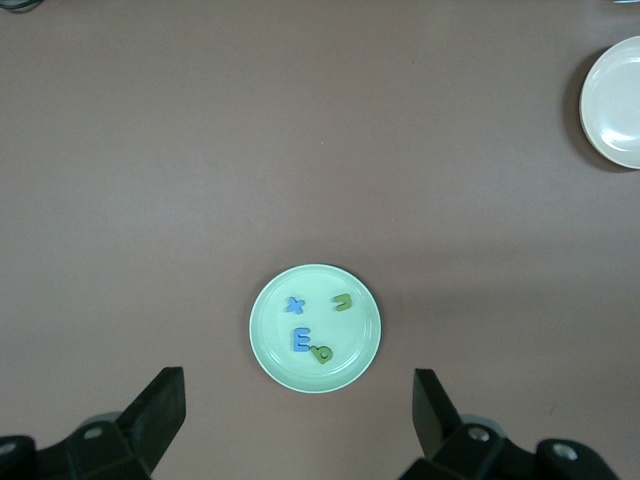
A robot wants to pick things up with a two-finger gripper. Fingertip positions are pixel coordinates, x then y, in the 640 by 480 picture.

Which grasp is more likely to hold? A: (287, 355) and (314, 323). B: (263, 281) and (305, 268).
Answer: A

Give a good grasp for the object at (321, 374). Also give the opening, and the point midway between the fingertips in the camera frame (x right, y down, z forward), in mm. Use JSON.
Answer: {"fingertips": [[287, 342], [311, 328]], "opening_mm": 45, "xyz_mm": [-38, 145, 614]}

